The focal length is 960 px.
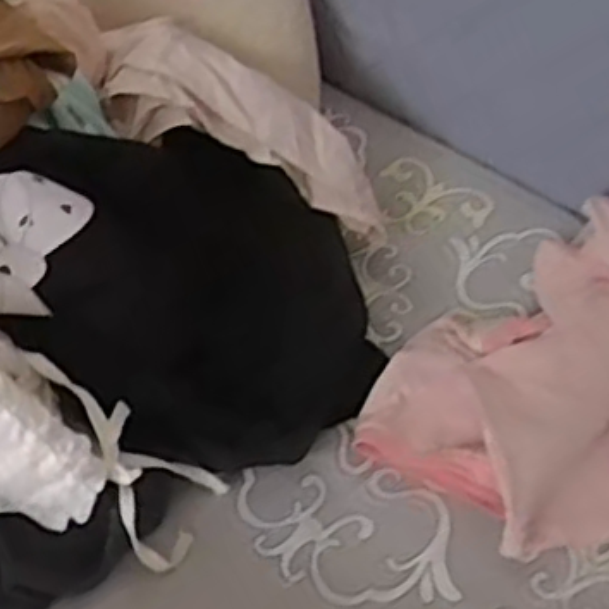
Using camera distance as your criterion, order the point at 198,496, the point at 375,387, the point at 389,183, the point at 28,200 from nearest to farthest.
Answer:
the point at 28,200, the point at 198,496, the point at 375,387, the point at 389,183

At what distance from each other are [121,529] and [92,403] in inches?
3.65

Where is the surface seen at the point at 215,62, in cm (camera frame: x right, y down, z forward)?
(-7.0, -19.2, 75.4)

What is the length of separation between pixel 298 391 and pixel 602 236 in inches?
10.83

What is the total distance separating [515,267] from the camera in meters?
0.808

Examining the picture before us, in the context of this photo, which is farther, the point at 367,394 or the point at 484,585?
the point at 367,394

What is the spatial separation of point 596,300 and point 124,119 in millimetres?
381

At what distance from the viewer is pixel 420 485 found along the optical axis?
0.674 metres

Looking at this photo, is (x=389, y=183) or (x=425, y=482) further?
(x=389, y=183)

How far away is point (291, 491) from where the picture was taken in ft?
2.202

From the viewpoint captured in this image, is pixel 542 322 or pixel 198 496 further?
pixel 542 322

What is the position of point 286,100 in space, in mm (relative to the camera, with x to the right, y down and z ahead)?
(-14, -162, 759)

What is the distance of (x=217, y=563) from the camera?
0.628m

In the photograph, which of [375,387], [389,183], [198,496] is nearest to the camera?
[198,496]

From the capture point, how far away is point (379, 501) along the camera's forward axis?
666 millimetres

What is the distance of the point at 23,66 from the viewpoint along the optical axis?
642mm

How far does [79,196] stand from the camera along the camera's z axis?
610 mm

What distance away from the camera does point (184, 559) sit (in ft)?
2.053

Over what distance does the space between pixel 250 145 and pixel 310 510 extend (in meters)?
0.275

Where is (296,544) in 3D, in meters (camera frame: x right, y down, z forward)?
(-0.006, 0.155, 0.642)

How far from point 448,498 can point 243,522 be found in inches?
5.40

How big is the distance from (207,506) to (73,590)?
0.106 metres

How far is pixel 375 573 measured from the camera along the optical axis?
63.6 cm
